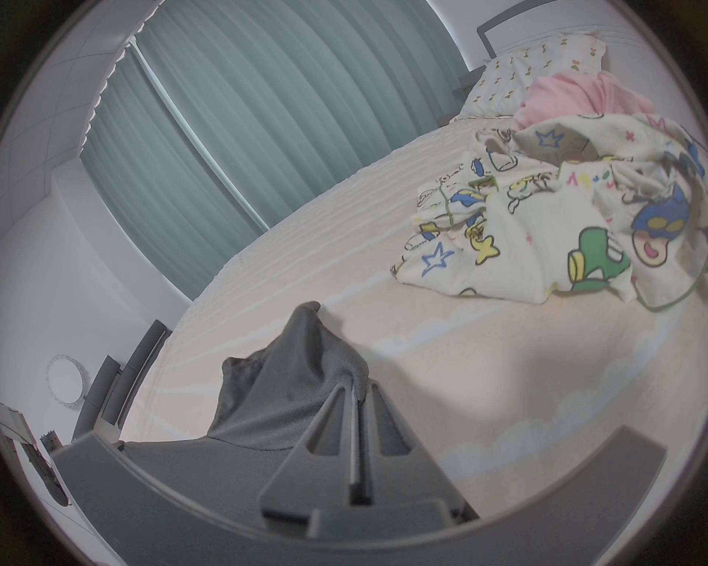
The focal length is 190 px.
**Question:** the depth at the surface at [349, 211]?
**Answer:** 40.7 cm

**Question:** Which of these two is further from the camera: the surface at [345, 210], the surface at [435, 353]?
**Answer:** the surface at [345, 210]

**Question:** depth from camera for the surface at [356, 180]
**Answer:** 69.2 cm

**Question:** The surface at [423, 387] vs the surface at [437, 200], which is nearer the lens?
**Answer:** the surface at [423, 387]

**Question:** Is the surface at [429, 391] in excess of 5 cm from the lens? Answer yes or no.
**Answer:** yes

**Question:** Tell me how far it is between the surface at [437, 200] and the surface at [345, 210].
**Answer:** 28.2 cm

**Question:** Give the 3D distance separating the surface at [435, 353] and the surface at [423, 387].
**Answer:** 2.2 cm

